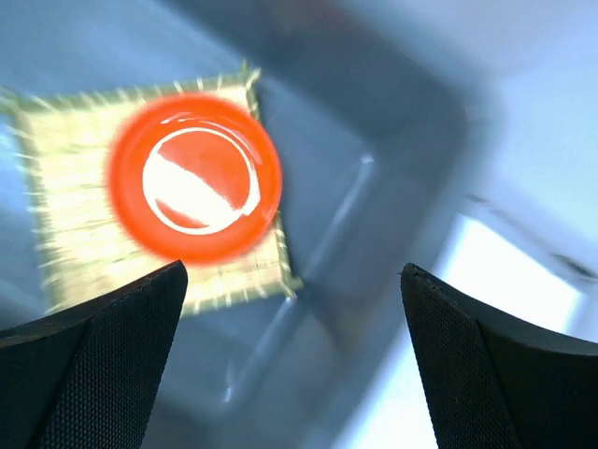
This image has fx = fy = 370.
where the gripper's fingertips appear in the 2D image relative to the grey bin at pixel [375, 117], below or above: Below.
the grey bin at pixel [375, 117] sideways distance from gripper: Right by 67 millimetres.
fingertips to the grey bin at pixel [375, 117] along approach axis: 213 millimetres.
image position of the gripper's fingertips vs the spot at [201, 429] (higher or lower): Higher.
